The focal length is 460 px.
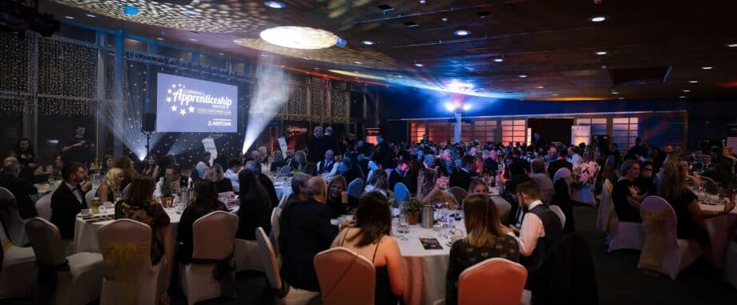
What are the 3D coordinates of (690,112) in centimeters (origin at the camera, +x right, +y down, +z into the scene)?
(1287, -160, 1780)

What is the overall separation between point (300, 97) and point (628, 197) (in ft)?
37.4

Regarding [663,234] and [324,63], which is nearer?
[663,234]

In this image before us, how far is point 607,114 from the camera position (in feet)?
63.1

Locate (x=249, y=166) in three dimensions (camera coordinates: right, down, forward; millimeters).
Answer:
(-1801, 206, 7015)

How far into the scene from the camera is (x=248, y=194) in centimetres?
477

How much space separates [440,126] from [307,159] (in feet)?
40.1

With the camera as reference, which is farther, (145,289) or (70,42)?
(70,42)

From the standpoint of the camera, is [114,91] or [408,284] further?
[114,91]

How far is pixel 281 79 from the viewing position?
14659mm

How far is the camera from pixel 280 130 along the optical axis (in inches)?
584

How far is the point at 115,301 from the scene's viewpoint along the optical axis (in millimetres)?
3998

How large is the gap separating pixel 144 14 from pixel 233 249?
13.9 ft

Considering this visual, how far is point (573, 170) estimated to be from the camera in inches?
397

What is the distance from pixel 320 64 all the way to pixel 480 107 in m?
11.9

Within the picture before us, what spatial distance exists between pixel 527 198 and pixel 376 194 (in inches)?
55.4

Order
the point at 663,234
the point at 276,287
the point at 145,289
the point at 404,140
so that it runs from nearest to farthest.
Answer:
the point at 276,287, the point at 145,289, the point at 663,234, the point at 404,140

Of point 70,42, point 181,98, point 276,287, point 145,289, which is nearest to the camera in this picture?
point 276,287

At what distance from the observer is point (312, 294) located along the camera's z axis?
3.48m

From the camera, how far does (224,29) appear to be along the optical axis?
24.3ft

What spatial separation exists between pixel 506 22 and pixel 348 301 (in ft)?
15.3

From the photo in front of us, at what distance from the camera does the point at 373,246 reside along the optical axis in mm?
2869

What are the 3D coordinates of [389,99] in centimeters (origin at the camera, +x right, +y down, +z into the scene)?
(104, -254, 2191)
